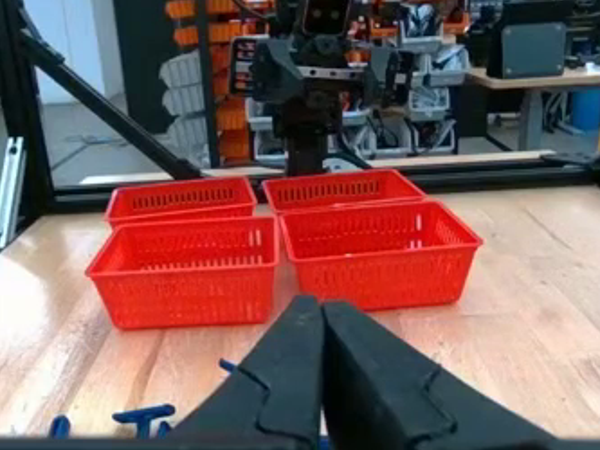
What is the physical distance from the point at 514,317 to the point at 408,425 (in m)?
0.440

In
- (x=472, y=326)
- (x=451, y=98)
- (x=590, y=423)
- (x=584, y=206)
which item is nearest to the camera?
(x=590, y=423)

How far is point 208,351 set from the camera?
44.3 centimetres

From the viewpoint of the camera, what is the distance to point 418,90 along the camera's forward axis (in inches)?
90.51

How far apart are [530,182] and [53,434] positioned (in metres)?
0.639

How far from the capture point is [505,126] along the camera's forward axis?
139.98 inches

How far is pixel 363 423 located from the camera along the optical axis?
0.076m

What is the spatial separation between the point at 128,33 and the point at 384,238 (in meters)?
3.950

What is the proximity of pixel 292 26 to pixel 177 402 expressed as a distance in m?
0.405

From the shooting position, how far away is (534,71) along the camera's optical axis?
87.62 inches

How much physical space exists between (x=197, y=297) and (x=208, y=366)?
0.198ft

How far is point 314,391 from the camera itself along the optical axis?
6.9 cm

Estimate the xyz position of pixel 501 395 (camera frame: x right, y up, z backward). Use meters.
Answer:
(0.128, -0.109, -0.381)

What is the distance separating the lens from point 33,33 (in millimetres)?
685

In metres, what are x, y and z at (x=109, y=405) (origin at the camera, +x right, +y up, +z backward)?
(-0.129, -0.122, -0.385)

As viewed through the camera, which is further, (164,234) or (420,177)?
(420,177)

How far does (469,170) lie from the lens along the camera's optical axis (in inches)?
31.56

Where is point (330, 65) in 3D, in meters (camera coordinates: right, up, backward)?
(0.029, 0.156, -0.570)

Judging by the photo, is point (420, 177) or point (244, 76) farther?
point (420, 177)

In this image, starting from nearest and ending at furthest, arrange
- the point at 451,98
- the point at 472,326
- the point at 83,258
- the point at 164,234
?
the point at 472,326, the point at 164,234, the point at 83,258, the point at 451,98

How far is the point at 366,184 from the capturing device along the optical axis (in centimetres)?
64.2

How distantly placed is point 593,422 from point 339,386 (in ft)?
1.090
